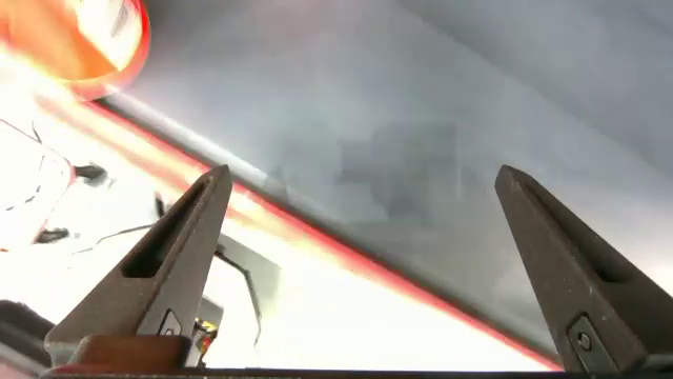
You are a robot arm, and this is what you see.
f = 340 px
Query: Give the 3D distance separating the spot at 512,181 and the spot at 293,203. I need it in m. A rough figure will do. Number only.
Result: 0.11
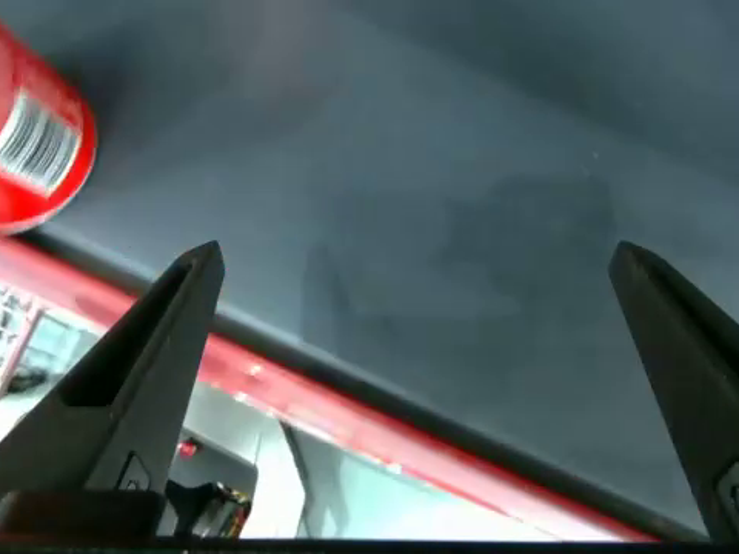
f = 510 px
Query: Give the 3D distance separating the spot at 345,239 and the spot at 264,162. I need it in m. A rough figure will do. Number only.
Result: 0.05
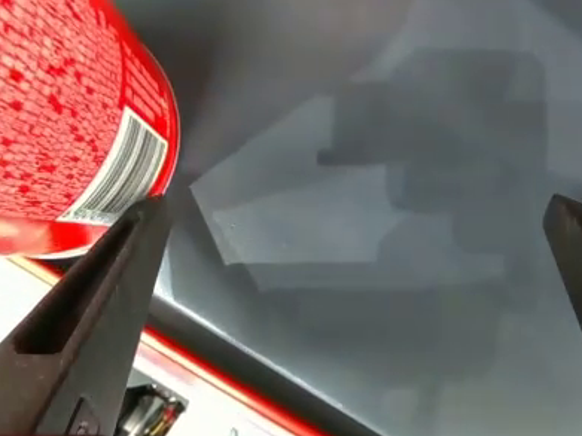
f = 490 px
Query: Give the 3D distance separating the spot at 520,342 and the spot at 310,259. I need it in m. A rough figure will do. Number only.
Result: 0.07
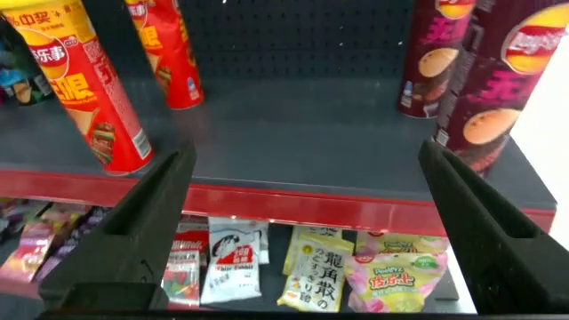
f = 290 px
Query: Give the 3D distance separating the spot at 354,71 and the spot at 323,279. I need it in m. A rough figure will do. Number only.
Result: 0.46
